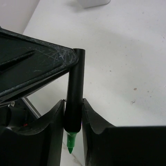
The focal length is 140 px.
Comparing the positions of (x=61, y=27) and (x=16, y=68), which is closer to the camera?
(x=16, y=68)

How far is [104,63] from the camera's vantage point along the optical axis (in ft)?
1.089

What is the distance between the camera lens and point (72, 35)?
41.4cm

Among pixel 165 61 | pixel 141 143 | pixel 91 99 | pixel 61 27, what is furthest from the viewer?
pixel 61 27

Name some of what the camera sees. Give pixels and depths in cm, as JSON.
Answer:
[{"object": "marker", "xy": [74, 90], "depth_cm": 12.1}]

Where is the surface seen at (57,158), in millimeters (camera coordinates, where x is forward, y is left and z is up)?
(81, 15, -46)

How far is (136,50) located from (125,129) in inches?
11.60

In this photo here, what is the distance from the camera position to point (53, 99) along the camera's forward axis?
39.7cm

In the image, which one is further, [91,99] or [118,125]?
[91,99]

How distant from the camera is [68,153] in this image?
12.93 inches

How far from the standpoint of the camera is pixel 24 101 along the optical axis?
18.06 inches

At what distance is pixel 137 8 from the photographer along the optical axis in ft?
1.038

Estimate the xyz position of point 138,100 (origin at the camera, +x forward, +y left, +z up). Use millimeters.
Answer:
(272, -109, -34)

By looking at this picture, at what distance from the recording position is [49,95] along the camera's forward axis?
1.342 feet

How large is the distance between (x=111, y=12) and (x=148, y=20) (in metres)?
0.101

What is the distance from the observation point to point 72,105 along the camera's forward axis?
12.1cm

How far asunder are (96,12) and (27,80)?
346 mm

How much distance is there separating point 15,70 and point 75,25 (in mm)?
353
